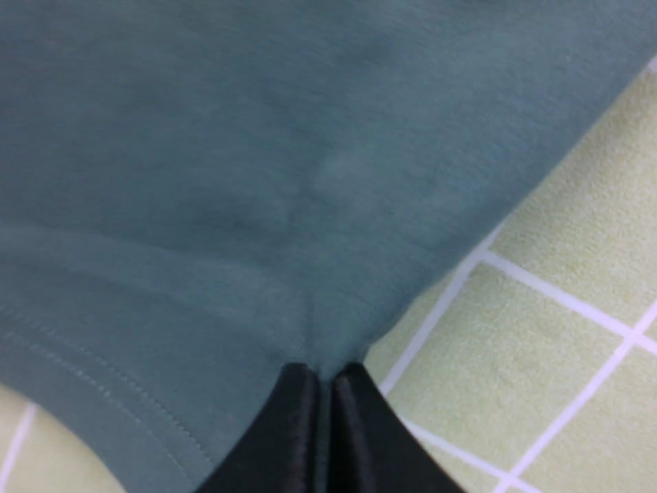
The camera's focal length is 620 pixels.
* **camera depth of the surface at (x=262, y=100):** 13.4 cm
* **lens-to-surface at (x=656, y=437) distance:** 15.1 cm
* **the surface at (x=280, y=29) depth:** 12.7 cm
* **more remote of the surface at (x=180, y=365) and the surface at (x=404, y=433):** The surface at (x=180, y=365)
